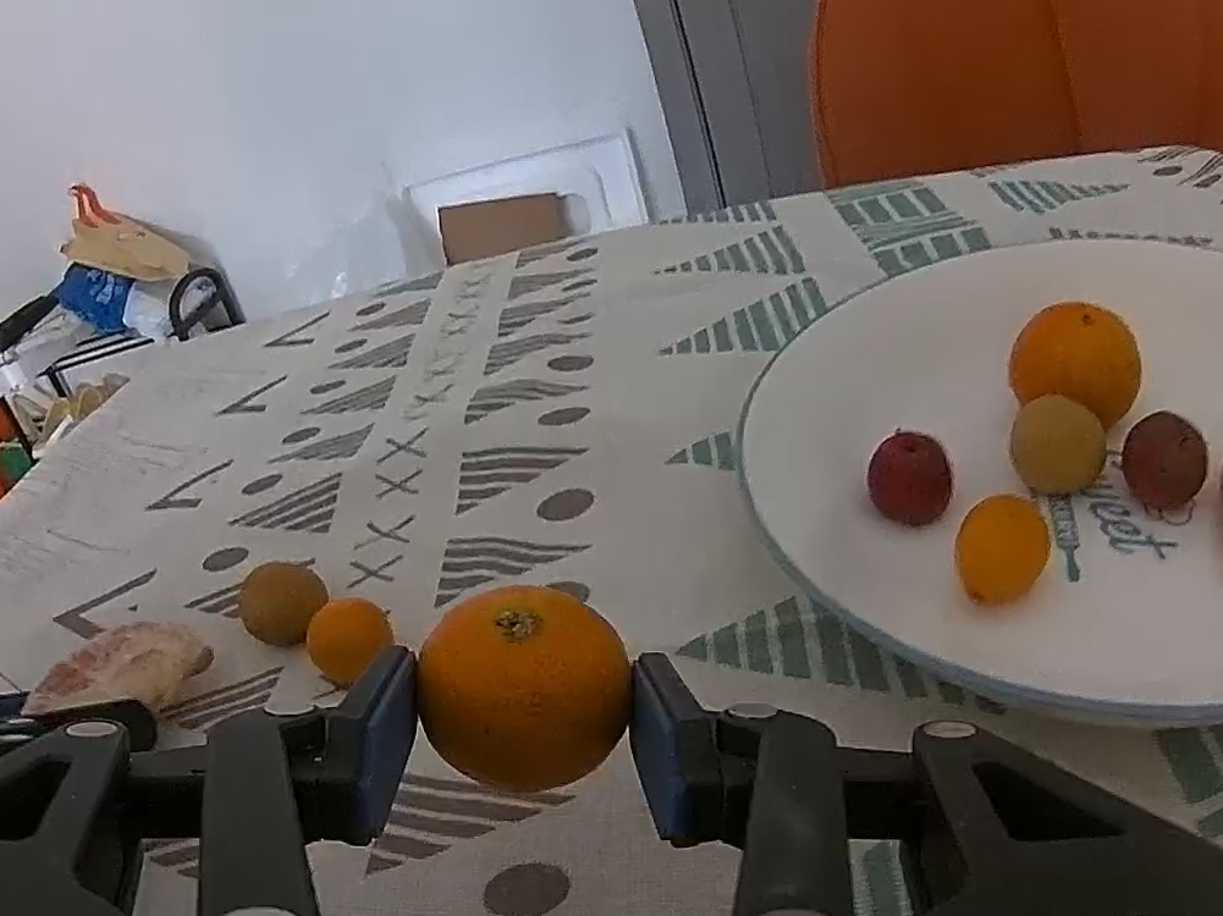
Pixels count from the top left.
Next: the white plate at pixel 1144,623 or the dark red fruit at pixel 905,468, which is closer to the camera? It looks like the white plate is nearer.
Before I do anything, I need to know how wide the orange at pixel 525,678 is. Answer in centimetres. About 3.0 cm, judging by the image.
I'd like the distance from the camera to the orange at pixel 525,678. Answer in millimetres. The depth is 123 mm.
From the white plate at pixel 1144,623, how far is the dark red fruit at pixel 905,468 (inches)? Straight line: 3.0 in.
